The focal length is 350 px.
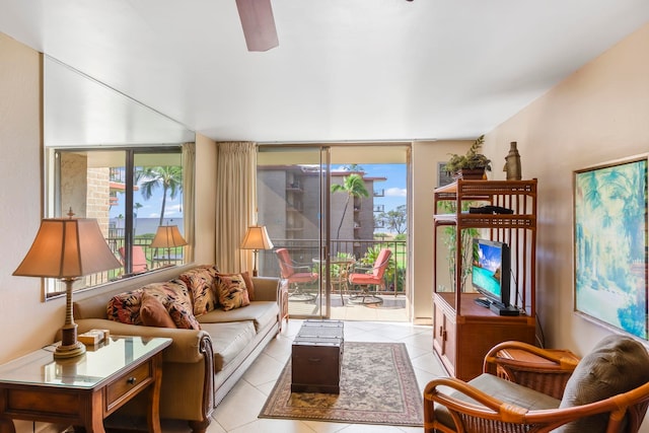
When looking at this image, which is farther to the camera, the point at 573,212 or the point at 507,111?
the point at 507,111

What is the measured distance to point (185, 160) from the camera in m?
3.94

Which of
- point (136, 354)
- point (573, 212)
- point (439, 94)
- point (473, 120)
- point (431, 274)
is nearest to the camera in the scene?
point (136, 354)

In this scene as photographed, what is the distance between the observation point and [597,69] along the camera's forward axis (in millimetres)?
2232

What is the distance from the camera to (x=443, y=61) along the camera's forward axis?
2.29m

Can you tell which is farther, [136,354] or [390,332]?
[390,332]

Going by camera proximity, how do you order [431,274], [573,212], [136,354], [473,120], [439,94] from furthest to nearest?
[431,274] → [473,120] → [439,94] → [573,212] → [136,354]

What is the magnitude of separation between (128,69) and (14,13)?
71 cm

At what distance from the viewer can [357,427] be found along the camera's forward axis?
2330 mm

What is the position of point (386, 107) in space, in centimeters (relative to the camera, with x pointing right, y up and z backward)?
(59, 102, -327)

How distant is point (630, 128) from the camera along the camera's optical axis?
194 cm

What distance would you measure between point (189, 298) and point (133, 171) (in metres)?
1.24

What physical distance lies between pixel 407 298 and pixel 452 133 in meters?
2.36

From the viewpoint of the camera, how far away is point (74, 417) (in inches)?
62.8

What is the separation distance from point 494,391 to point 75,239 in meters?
2.36

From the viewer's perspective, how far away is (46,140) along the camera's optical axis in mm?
2219

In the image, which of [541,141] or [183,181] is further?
[183,181]

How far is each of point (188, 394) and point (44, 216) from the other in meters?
1.45

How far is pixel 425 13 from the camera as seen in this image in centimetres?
173

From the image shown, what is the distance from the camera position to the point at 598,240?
213 cm

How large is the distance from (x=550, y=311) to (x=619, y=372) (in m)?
1.57

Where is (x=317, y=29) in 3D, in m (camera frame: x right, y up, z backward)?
(-0.04, 1.02, -1.90)

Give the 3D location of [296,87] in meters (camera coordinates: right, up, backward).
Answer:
(-0.22, 1.02, -2.75)
